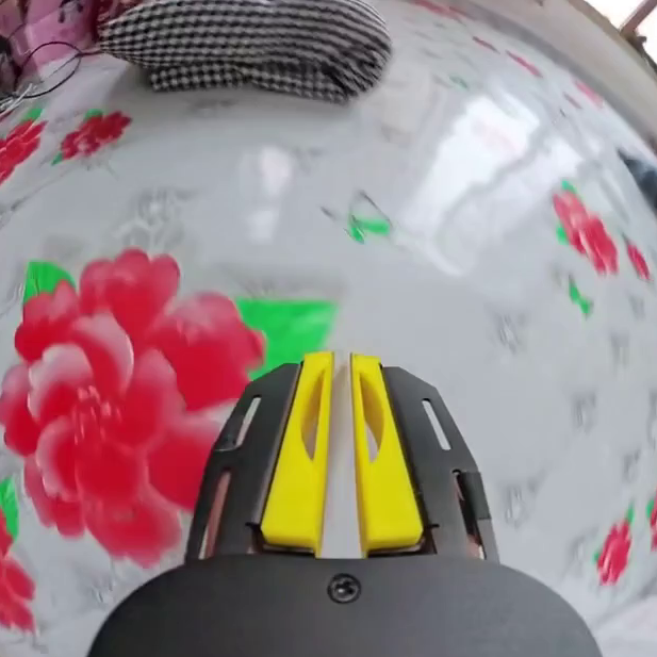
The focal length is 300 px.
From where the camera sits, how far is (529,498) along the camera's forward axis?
179 millimetres

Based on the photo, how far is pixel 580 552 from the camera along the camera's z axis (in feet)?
0.548

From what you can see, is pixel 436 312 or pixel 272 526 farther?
pixel 436 312

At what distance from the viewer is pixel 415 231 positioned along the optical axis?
0.781ft

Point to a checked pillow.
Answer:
[257, 33]

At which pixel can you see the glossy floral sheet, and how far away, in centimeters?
[432, 187], 26.2 centimeters

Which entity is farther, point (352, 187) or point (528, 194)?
point (528, 194)

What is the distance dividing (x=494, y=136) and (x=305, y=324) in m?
0.389

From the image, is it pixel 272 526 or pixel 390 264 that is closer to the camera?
pixel 272 526

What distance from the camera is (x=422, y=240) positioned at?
236 millimetres

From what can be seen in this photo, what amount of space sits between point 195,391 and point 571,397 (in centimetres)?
30.9

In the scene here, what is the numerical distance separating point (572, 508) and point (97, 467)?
0.376 meters

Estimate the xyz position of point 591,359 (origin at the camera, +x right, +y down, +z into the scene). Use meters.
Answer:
(0.272, 0.026, 0.235)

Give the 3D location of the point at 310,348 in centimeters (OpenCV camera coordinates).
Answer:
(-1.2, 1.2, 18.9)

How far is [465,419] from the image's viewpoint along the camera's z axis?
19.2 cm

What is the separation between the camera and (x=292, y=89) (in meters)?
0.272

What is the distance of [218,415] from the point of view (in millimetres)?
166

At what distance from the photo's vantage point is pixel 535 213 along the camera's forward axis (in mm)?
289

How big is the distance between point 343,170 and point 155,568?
12.97 inches
